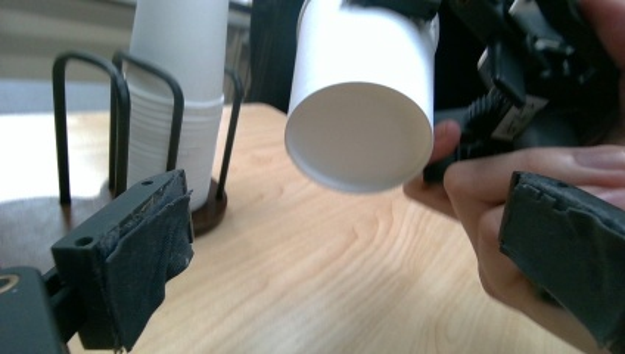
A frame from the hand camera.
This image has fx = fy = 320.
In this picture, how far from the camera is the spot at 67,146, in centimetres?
22.8 cm
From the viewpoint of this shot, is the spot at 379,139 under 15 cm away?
yes
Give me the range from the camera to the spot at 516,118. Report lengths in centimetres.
14.7 cm
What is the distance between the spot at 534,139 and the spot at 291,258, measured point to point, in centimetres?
20.3 cm
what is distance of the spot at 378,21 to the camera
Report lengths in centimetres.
12.0 cm
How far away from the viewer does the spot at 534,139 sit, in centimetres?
13.8 cm
